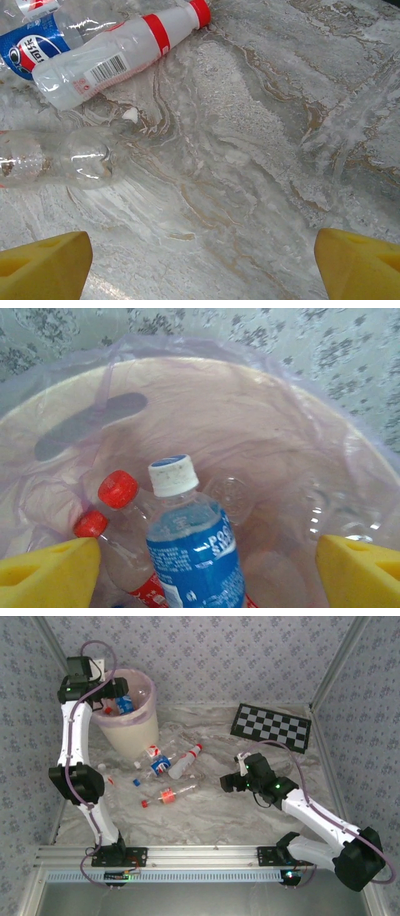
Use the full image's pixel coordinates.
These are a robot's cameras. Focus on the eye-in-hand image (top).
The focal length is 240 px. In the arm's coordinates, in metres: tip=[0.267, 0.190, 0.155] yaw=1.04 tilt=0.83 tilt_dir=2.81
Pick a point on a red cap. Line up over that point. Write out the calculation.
Red cap: at (200, 12)
Going straight down, the gripper lands at: (235, 242)
Offset right in the image ≈ -0.021 m
Offset up in the image ≈ 0.246 m
Image right, in the arm's axes = (cos(yaw), sin(yaw)) = (cos(1.04), sin(1.04)) = (0.506, 0.862)
Image up, in the arm's axes = (-sin(yaw), cos(yaw)) = (-0.862, 0.506)
Move = offset right * image right + offset up * image up = -0.021 * (0.506, 0.862) + 0.246 * (-0.862, 0.506) = (-0.223, 0.106) m
Goal = tip + move = (0.267, 0.190) + (-0.223, 0.106) = (0.044, 0.296) m
Distance to move = sqrt((-0.223)^2 + 0.106^2) = 0.247 m
Lined up before moving (within 0.02 m)? 0.247 >= 0.02, so no
